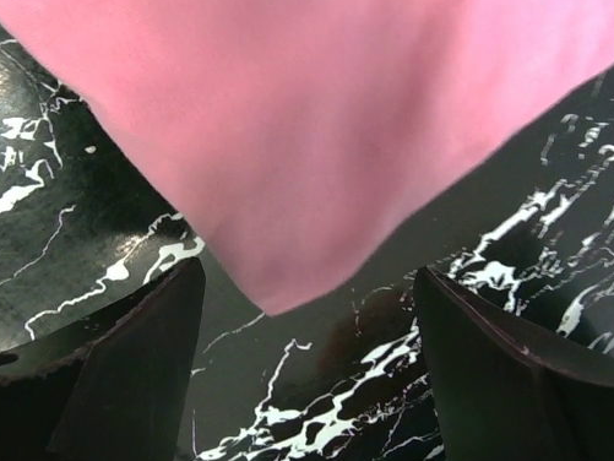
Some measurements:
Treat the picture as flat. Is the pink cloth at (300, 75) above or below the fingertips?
above

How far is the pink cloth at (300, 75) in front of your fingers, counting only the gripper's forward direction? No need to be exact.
24 millimeters

